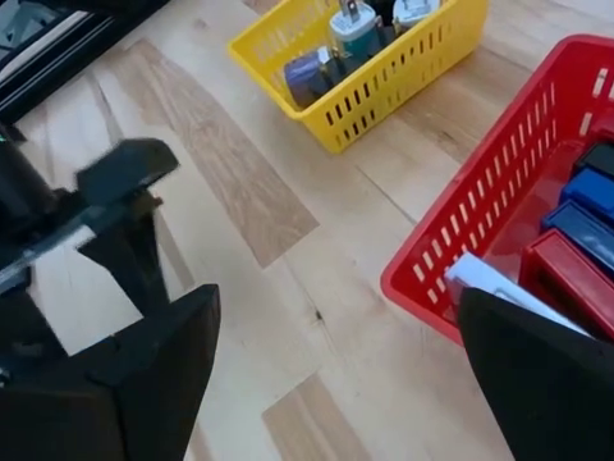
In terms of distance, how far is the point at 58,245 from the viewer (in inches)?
8.08

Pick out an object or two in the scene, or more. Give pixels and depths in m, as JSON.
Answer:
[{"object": "yellow basket", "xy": [406, 77], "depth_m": 0.264}, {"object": "red basket", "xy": [470, 219], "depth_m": 0.194}]

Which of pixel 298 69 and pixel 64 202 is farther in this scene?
pixel 298 69

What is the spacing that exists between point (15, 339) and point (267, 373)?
14.2 cm

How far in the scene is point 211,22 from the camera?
1.445 feet

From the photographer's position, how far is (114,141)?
39.8 centimetres

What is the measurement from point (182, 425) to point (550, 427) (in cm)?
6.9

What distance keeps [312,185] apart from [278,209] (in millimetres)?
29

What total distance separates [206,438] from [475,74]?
27.8 centimetres

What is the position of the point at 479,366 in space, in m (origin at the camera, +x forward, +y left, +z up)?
(0.097, -0.040, -0.032)

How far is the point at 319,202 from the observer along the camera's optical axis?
0.897 ft

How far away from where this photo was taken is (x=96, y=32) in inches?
19.68

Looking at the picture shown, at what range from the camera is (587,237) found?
6.62 inches

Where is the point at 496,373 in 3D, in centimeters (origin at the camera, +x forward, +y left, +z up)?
(9.0, -4.1, -3.1)

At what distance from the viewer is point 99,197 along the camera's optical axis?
18.6cm

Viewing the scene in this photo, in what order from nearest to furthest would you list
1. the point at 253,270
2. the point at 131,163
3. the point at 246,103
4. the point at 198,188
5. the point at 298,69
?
the point at 131,163, the point at 253,270, the point at 298,69, the point at 198,188, the point at 246,103

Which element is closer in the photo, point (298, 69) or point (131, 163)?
point (131, 163)

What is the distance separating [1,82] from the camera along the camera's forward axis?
0.515 metres
